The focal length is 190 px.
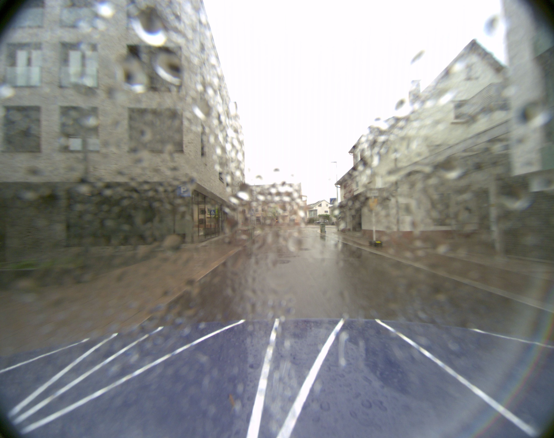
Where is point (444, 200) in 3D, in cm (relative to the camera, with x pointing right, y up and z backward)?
(1038, 127, -1211)

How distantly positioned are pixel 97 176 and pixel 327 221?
5846 cm

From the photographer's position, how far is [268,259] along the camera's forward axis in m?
8.40

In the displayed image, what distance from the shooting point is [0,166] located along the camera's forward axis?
9667 mm

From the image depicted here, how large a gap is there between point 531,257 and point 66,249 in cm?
2325

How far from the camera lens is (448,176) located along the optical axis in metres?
10.4

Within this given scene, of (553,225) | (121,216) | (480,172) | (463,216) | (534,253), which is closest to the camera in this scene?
(553,225)

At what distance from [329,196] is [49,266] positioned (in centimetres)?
2165

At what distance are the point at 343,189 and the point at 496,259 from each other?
13.7 m

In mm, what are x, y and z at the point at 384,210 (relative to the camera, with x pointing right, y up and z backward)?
(6370, 636, -11691)

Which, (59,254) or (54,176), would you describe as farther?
(59,254)

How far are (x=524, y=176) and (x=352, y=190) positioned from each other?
13.0 m

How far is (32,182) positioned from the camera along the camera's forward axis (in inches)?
383

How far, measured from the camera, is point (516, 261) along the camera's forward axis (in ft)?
27.3

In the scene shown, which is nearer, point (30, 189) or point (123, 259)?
point (123, 259)

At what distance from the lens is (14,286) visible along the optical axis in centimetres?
468

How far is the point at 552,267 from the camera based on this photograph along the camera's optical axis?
7.09 meters

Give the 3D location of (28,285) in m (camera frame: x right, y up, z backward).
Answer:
(-5.99, -1.54, -4.68)

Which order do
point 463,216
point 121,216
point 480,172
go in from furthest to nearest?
point 121,216 > point 463,216 > point 480,172

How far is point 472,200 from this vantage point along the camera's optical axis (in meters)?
10.3

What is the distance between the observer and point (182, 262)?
8.07 meters

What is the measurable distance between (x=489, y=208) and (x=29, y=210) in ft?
83.7

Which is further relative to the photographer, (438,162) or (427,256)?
(427,256)
